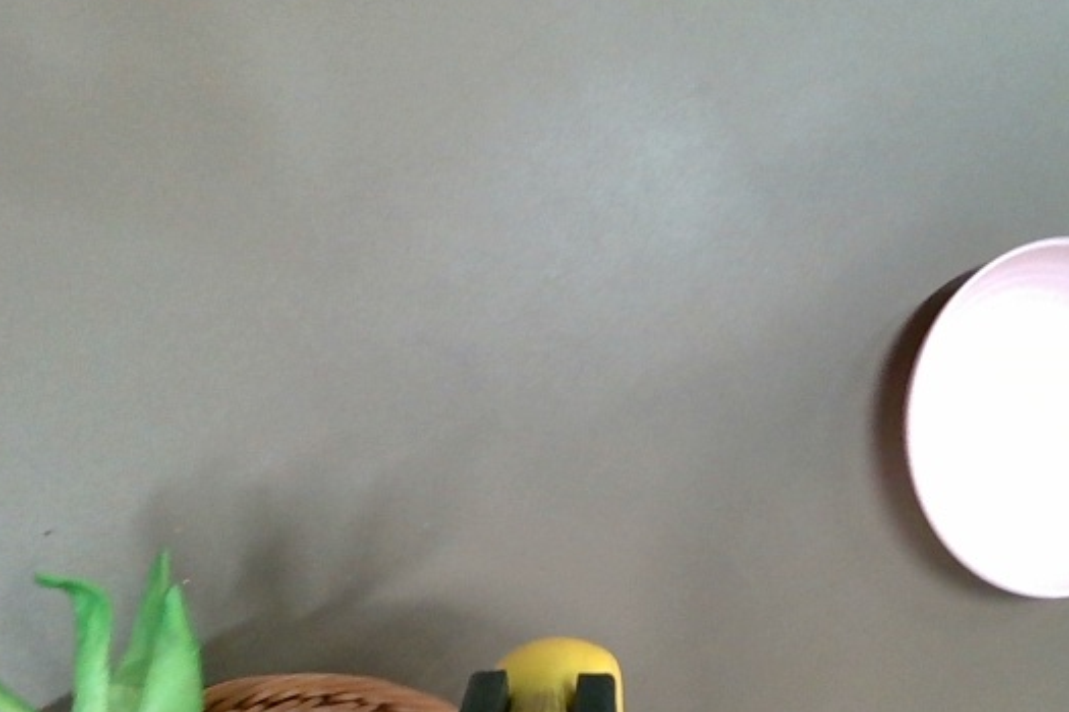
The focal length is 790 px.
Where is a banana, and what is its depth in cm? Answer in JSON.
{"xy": [548, 664], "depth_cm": 16.6}
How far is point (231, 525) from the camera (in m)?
0.364
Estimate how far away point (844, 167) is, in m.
0.419
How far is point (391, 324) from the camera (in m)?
0.375
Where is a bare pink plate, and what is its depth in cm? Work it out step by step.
Pixel: (1059, 416)
Opposite edges: (1058, 239), (1058, 597)
Size in pixels = 597 - 239 = 358 px
Actual size ≈ 20.0 cm
Depth = focal length * actual size / size in pixels = 790 * 20.0 / 358 = 44.1 cm
